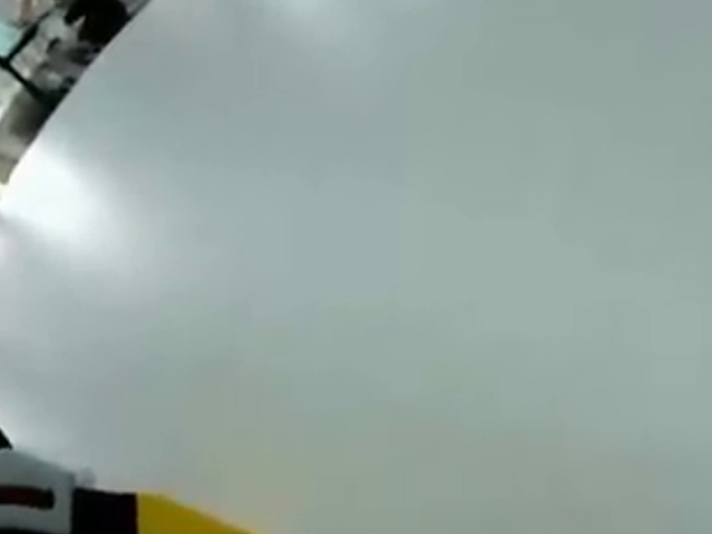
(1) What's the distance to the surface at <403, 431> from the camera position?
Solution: The surface at <403, 431> lies at roughly 149 mm from the camera.
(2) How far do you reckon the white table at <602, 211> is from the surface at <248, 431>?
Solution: The estimated distance from the surface at <248, 431> to the white table at <602, 211> is 153 mm.
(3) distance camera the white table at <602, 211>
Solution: Measured from the camera, the white table at <602, 211> is 156 mm away.
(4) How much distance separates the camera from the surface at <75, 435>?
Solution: The distance between the lens and the surface at <75, 435> is 236 mm.
